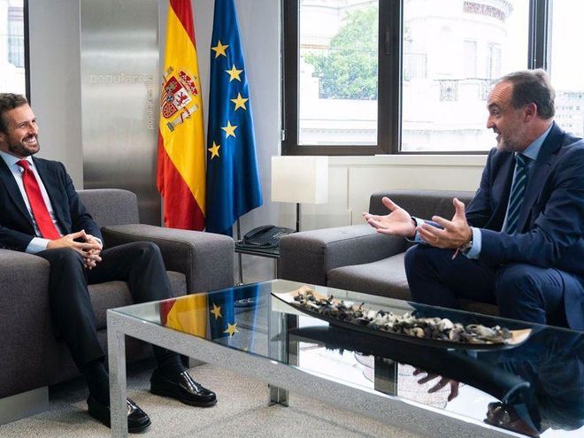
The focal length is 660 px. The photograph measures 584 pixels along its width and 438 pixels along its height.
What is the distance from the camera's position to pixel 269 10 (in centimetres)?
407

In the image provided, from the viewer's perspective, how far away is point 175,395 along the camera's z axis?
236 cm

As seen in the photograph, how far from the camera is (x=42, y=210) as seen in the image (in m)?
2.61

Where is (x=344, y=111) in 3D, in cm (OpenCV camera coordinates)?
(32, -65, 400)

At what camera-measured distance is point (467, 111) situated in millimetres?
3565

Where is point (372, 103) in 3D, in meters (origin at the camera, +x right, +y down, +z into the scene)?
(0.47, -0.67, 3.88)

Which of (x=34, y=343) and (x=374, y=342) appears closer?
(x=374, y=342)

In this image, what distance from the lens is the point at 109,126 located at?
4200mm

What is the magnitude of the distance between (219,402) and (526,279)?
1.12 meters

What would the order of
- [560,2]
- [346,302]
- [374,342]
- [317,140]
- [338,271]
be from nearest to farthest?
1. [374,342]
2. [346,302]
3. [338,271]
4. [560,2]
5. [317,140]

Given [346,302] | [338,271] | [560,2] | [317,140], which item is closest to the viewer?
[346,302]

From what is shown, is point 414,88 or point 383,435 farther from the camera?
point 414,88

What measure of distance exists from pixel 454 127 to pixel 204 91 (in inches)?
65.3

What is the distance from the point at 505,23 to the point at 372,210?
3.86 feet

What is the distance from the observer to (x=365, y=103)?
391 cm

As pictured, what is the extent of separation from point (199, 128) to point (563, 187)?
2507mm

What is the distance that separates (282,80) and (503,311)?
2481mm

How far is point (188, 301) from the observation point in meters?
2.02

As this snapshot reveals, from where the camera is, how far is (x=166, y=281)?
250 cm

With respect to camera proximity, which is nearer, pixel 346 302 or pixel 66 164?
pixel 346 302

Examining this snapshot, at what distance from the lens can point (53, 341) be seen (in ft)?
7.40

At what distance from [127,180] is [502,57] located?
93.1 inches

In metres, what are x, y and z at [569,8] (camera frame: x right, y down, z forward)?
(1.31, -1.00, 3.17)
